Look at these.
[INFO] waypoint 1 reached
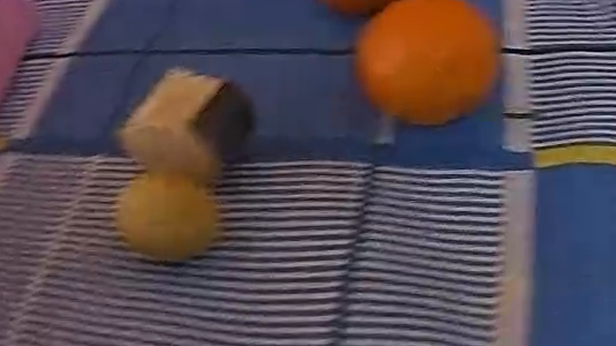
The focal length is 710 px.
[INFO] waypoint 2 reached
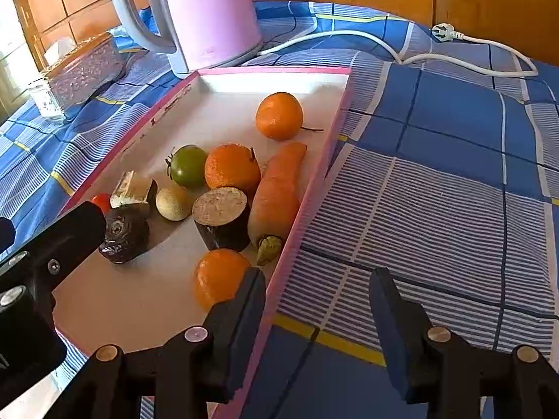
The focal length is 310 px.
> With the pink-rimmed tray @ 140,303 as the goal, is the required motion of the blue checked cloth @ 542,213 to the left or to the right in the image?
Left.
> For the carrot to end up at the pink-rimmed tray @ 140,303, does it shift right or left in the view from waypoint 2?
Left.
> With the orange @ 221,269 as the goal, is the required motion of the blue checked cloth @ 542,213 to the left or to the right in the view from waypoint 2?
Left.
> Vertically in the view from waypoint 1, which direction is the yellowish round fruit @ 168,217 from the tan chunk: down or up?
Down.
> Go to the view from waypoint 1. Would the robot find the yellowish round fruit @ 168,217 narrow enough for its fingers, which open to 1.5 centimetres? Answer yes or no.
No.
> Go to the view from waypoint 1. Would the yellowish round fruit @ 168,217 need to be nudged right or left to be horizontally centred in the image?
Right.
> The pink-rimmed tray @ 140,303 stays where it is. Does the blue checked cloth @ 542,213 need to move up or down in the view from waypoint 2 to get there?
Down.
